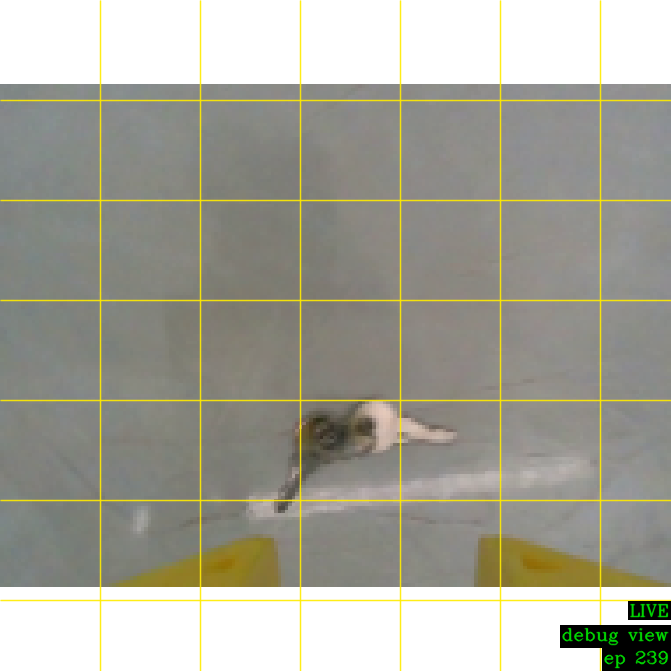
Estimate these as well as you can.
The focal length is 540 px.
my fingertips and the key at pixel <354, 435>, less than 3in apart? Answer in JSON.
{"result": true}
